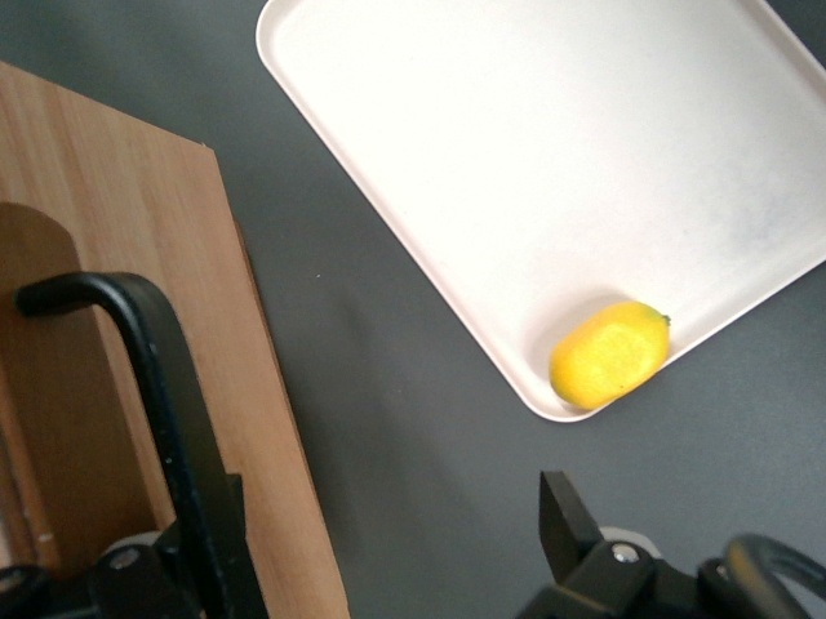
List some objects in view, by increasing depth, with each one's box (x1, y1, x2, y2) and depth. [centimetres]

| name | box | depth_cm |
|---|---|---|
| yellow lemon | [550, 300, 670, 410] | 30.1 |
| white tray | [257, 0, 826, 422] | 34.3 |

